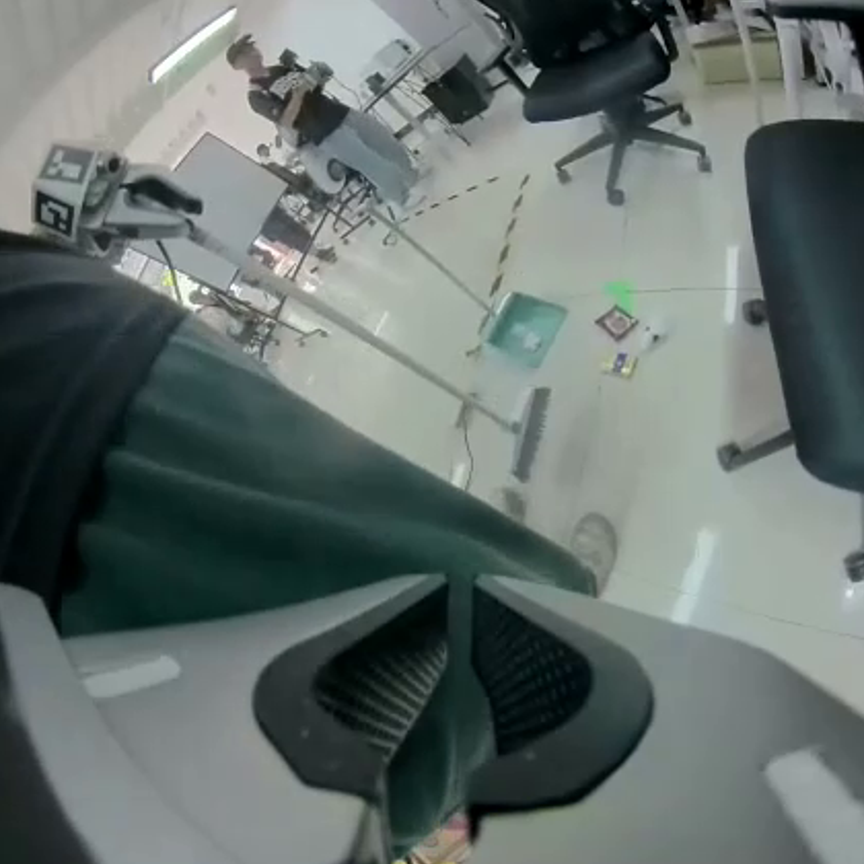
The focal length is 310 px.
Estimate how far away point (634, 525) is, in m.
0.694
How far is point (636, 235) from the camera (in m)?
0.890
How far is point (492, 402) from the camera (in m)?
1.103
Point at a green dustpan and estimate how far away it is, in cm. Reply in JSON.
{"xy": [525, 330], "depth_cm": 108.3}
